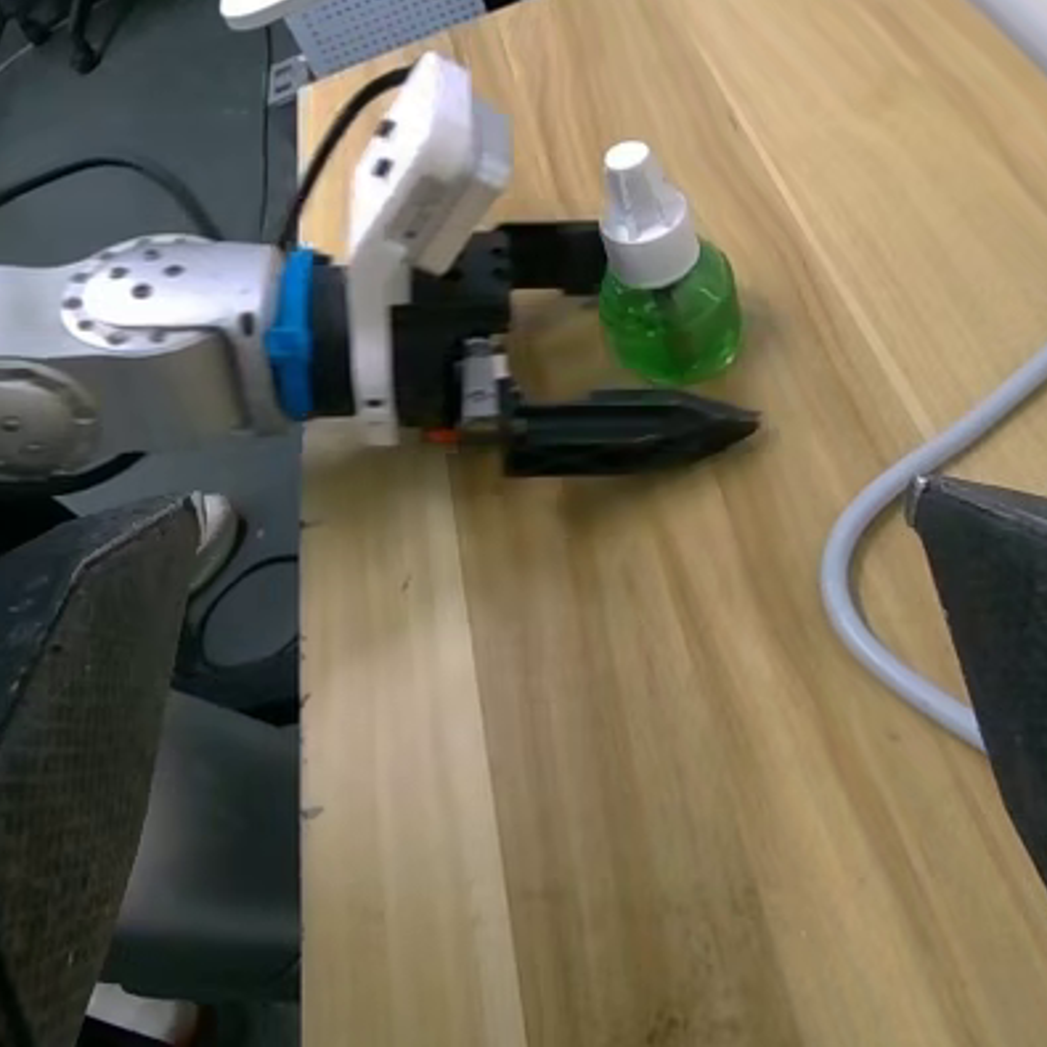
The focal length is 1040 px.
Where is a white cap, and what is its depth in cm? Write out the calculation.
Position in the image: (650, 239)
Endpoints: (621, 145), (663, 284)
Size in the image = √((663 − 621)² + (284 − 145)²) = 145 px
Actual size ≈ 4.4 cm
Depth = focal length × actual size ÷ size in the image = 1040 × 4.4 ÷ 145 = 31.6 cm
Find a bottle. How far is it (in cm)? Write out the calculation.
Position in the image: (669, 290)
Endpoints: (608, 262), (727, 262)
Size in the image = 727 − 608 = 119 px
Actual size ≈ 3.9 cm
Depth = focal length × actual size ÷ size in the image = 1040 × 3.9 ÷ 119 = 34.1 cm
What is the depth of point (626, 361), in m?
0.346
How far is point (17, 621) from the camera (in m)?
0.072
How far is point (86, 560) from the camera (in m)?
0.078
